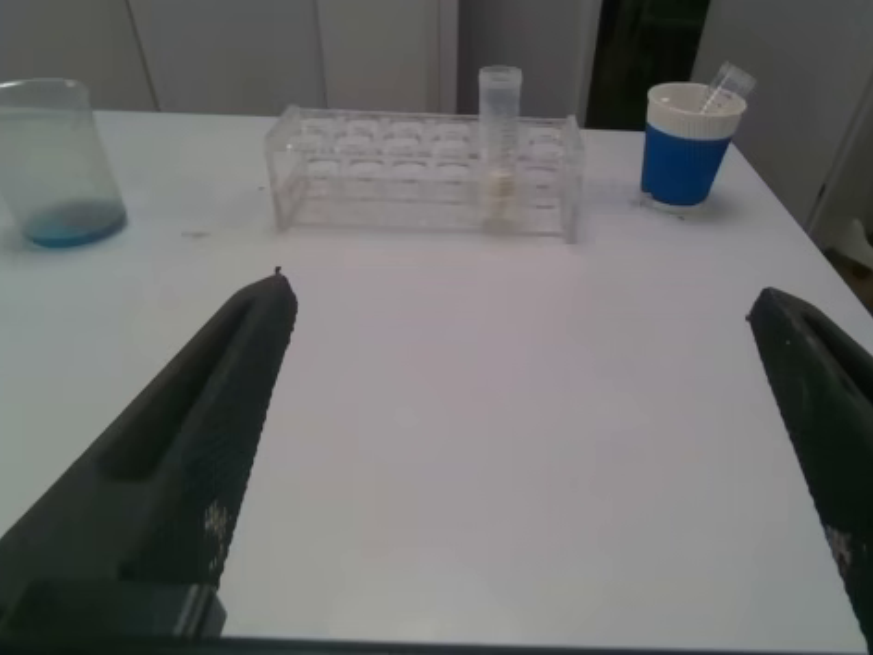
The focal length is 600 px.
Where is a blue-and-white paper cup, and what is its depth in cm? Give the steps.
Pixel: (688, 135)
Edge pixels: (689, 205), (698, 83)
Size in pixels = √((698 - 689)² + (205 - 83)²) = 122 px
Actual size ≈ 10.3 cm
Distance = focal length × actual size / size in pixels = 600 × 10.3 / 122 = 50.7 cm
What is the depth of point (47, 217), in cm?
43.3
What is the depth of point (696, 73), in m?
1.469
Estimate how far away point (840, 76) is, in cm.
139.5
